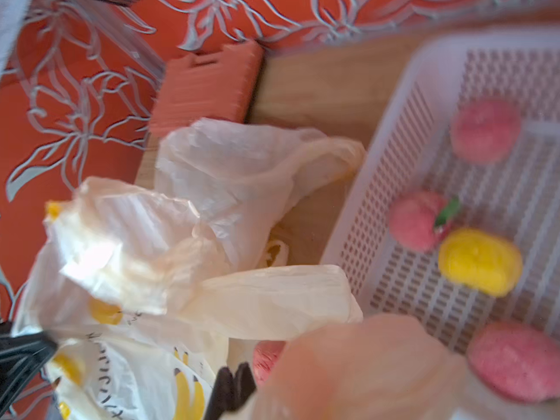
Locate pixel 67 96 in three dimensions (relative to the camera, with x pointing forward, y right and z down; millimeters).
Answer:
(606, -491, -246)

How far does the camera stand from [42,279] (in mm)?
159

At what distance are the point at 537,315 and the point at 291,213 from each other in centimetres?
31.3

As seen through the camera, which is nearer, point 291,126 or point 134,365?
point 134,365

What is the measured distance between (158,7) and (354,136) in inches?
19.76

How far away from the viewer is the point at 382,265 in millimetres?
419

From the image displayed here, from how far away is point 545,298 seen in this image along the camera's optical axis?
0.349m

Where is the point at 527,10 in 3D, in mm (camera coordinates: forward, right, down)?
(458, 329, -251)

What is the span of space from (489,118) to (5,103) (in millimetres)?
798

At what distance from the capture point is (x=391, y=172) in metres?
0.389

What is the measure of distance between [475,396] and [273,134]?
41.9 cm

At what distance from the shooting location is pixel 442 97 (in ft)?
1.361

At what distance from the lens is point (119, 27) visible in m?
0.670

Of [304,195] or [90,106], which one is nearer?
[304,195]

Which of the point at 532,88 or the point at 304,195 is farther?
the point at 304,195

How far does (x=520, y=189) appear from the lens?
1.269ft

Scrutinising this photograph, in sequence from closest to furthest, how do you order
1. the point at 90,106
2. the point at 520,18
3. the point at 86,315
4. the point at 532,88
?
the point at 86,315, the point at 532,88, the point at 520,18, the point at 90,106

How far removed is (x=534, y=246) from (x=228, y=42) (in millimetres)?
630

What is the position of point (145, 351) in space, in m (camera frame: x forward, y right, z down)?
(0.172, -0.086, 0.084)

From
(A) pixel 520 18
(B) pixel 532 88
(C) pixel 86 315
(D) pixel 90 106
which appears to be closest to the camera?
(C) pixel 86 315

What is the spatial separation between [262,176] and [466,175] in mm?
279

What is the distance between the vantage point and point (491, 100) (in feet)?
1.227

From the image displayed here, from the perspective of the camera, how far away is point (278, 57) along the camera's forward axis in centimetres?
62.4
